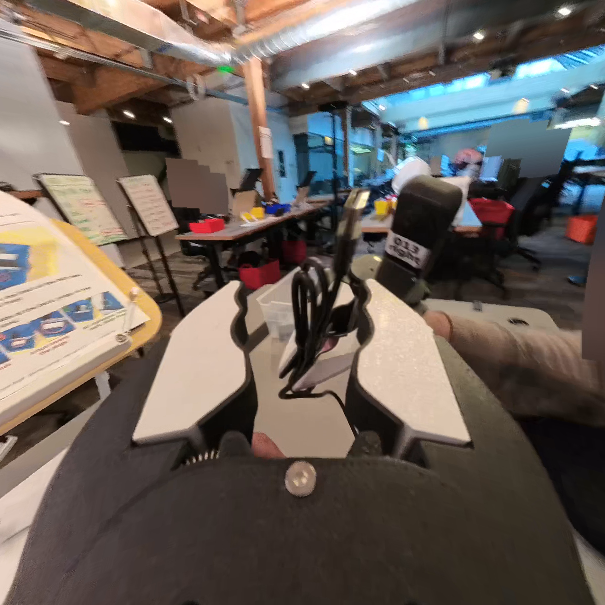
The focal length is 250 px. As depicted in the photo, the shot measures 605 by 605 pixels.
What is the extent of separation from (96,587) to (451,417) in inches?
2.90

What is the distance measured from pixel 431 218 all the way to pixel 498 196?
3006 mm

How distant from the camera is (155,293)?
127.03 inches

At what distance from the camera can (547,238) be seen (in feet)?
11.627

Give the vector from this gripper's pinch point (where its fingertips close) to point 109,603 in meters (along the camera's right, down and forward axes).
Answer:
(-0.028, 0.053, -0.106)

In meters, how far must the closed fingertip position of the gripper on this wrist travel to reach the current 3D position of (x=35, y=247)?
0.381

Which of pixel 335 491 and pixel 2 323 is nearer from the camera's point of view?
pixel 335 491

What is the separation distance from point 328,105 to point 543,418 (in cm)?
385.4

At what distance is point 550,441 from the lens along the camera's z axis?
0.293 metres

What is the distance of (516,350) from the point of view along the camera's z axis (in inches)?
10.31

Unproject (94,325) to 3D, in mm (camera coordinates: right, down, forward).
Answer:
(-250, 27, 305)

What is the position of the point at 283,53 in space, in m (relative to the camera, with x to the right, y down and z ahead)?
(-0.283, -3.701, 3.772)

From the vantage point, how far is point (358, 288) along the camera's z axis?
219 millimetres

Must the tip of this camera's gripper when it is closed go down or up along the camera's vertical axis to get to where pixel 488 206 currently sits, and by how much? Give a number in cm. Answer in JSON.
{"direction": "up", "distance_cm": 74.2}

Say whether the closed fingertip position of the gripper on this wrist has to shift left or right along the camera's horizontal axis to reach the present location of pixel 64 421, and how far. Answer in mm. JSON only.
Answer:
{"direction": "left", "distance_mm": 1368}

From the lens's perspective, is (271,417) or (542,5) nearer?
(271,417)

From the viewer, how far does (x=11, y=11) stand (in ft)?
7.125

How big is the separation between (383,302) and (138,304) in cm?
36.5

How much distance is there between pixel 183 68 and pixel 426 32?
372.5 cm

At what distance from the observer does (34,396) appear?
235 millimetres

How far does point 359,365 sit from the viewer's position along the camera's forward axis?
0.254 feet

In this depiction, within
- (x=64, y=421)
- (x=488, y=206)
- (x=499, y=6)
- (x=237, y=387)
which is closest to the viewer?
(x=237, y=387)

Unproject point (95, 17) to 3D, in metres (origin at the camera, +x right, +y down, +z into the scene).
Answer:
(-1.905, -2.629, 2.341)

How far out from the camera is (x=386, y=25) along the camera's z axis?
3.139 meters

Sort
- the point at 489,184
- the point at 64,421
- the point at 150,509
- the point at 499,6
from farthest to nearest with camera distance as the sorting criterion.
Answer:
the point at 499,6 → the point at 489,184 → the point at 64,421 → the point at 150,509

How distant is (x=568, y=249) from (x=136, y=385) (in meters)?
4.529

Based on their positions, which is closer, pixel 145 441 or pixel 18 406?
pixel 145 441
